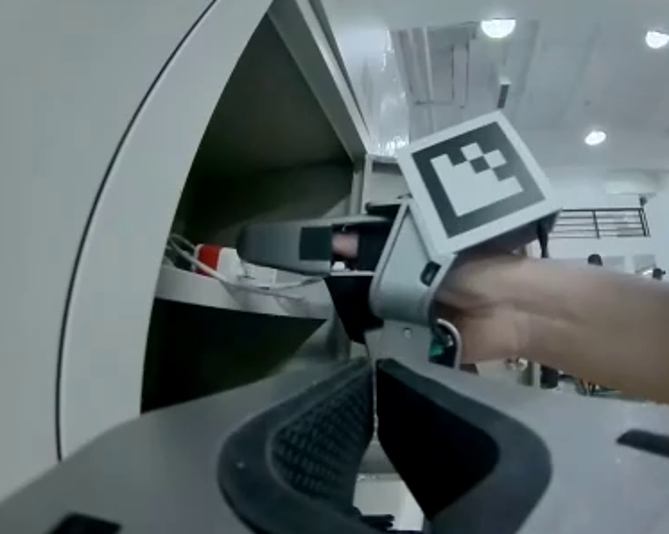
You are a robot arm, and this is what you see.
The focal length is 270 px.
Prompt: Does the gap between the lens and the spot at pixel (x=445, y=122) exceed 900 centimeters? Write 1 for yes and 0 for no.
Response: 0

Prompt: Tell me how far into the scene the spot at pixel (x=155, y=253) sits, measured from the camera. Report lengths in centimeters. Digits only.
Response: 9.7

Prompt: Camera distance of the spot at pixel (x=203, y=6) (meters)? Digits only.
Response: 0.091

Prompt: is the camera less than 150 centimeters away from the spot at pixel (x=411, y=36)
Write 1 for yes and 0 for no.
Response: 0

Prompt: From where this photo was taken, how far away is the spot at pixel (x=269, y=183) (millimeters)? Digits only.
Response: 483

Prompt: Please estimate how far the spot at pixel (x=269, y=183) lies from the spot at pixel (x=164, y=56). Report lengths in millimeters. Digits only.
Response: 409

